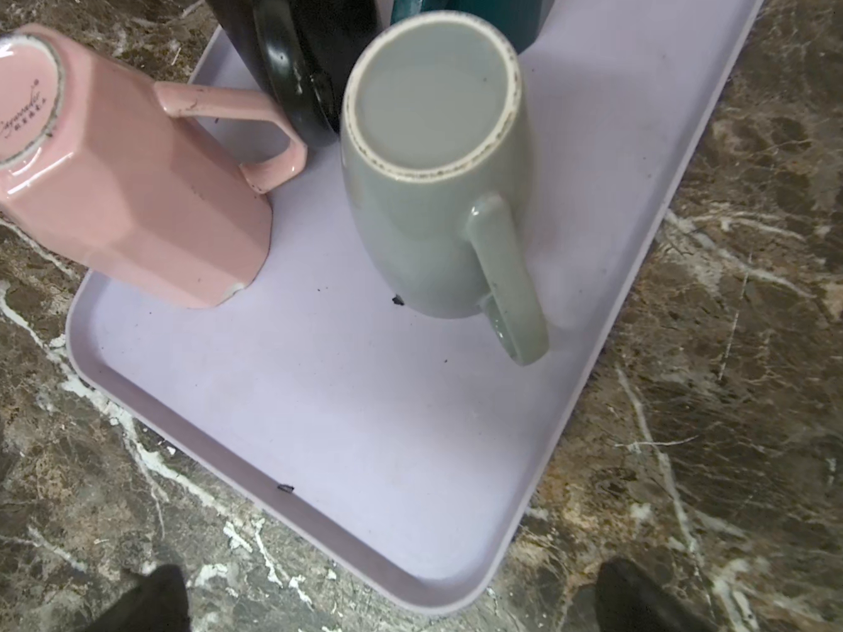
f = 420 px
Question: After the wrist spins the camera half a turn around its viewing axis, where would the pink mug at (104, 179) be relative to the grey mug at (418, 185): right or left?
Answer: Right.

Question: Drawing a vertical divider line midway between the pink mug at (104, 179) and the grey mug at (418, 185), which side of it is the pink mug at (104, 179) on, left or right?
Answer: Left.

